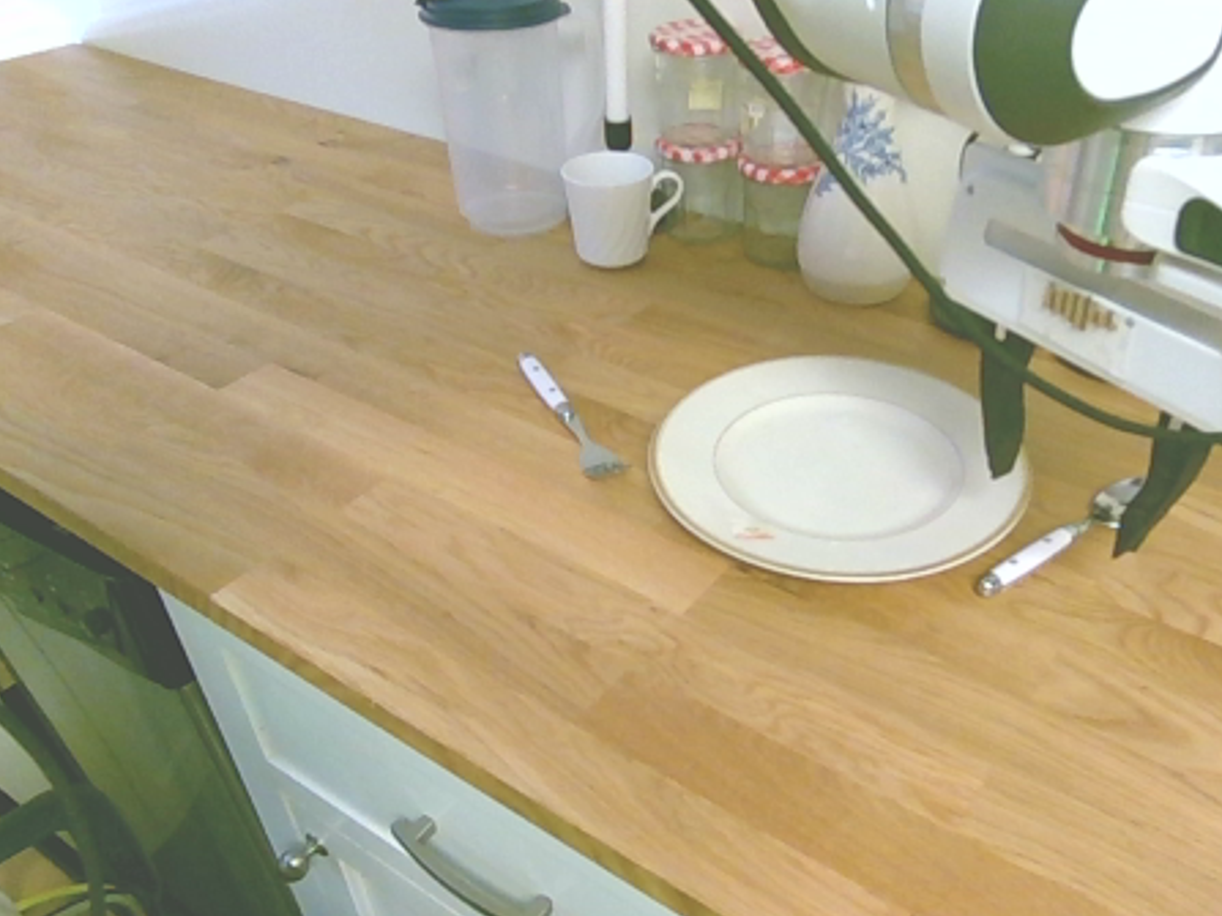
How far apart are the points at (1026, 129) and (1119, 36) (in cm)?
3.9
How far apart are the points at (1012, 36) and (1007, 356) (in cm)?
24.1
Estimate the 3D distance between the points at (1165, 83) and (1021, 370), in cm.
21.1
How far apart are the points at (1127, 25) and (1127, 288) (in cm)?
15.5
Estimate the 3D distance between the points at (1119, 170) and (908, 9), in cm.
12.1
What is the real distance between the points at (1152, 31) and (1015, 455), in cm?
28.4
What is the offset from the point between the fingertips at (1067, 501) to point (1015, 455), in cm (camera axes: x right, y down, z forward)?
-2.2, -2.6, 2.1
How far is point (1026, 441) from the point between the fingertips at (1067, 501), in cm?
4.3
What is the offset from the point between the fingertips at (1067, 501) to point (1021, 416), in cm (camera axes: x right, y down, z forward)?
-2.4, -4.6, 0.4
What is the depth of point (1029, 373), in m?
0.567
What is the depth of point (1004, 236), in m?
0.526
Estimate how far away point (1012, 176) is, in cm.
50.7
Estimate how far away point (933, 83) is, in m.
0.375
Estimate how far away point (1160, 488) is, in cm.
50.9
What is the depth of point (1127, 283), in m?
0.476
